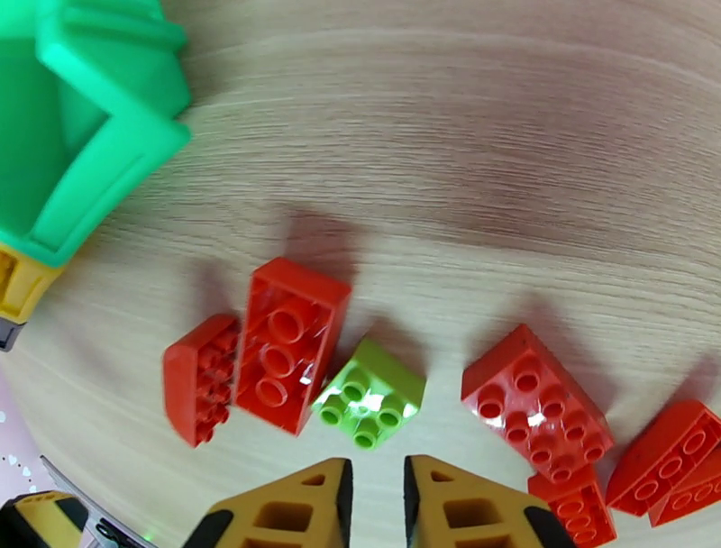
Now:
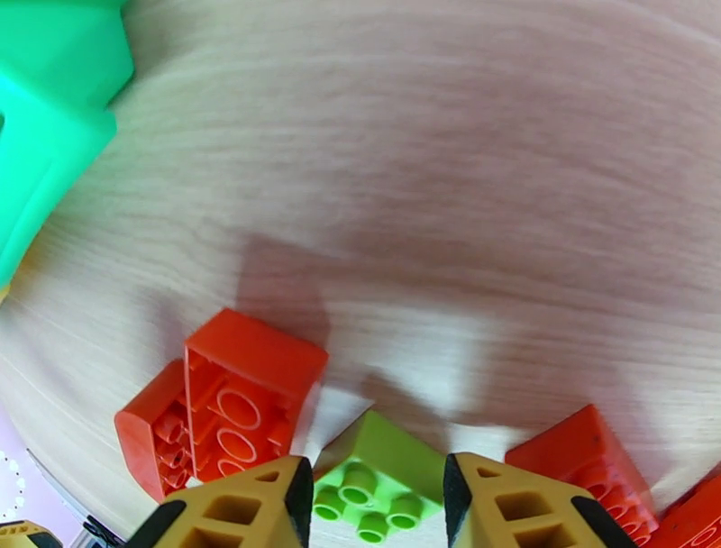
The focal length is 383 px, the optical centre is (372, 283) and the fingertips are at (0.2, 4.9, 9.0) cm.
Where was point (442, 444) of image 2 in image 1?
[416, 362]
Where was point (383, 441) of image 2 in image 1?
[375, 355]
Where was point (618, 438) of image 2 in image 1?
[556, 358]
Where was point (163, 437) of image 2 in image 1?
[204, 366]
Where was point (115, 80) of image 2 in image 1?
[179, 105]
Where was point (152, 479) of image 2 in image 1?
[187, 416]
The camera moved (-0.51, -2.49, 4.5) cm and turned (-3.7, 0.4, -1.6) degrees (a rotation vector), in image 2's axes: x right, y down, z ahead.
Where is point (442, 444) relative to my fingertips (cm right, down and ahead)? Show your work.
Match in image 1: (416, 362)
Lens distortion: too large to triangulate
Depth ≈ 10.3 cm
Right of the camera ≈ 2.0 cm
Down from the camera ≈ 4.7 cm
From the fingertips = (right, down, depth) - fingertips = (2.0, 4.7, 10.3) - (0.2, 4.9, 9.0) = (1.8, -0.2, 1.3) cm
Would closing now pinch that exact spot? maybe
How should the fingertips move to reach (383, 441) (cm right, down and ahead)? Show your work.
Match in image 1: (375, 355)
Lens distortion: too large to triangulate
Depth ≈ 9.7 cm
Right of the camera ≈ 0.3 cm
Down from the camera ≈ 4.3 cm
From the fingertips = (right, down, depth) - fingertips = (0.3, 4.3, 9.7) - (0.2, 4.9, 9.0) = (0.1, -0.6, 0.7) cm
Would closing now pinch that exact spot? maybe
